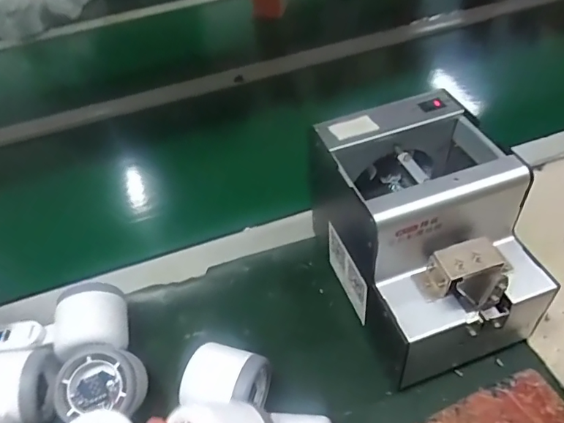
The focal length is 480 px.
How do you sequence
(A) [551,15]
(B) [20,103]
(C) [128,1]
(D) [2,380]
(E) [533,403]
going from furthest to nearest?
(C) [128,1] > (B) [20,103] > (A) [551,15] > (D) [2,380] > (E) [533,403]

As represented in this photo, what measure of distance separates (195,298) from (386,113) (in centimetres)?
24.0

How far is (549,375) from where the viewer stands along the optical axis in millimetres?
378

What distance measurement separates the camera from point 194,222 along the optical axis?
1085 mm

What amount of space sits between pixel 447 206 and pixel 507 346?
0.506ft

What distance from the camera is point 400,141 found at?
0.385 metres

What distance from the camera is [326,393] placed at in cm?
38.5

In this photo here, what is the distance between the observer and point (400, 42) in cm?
78.1

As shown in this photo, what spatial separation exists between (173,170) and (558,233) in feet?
2.500

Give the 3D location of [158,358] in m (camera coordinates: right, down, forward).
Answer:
(-0.108, 0.128, 0.418)

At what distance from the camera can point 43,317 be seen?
1.584 feet

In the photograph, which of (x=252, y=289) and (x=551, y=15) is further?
(x=551, y=15)

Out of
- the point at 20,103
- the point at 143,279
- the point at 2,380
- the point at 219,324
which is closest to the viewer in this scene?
the point at 2,380

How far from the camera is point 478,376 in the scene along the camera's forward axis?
1.265 feet

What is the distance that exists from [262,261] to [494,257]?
0.217 metres

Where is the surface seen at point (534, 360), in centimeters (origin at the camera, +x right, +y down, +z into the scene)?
(20.5, 12.1, 38.7)

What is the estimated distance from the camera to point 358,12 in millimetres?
954

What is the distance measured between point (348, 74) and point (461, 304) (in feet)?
1.805

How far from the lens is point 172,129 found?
0.939m

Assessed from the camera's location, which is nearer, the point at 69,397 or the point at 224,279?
the point at 69,397

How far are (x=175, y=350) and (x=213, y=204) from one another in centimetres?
66.3

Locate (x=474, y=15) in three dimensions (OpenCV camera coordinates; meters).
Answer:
(0.326, -0.333, 0.808)

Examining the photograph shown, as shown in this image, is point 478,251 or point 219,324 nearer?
point 478,251
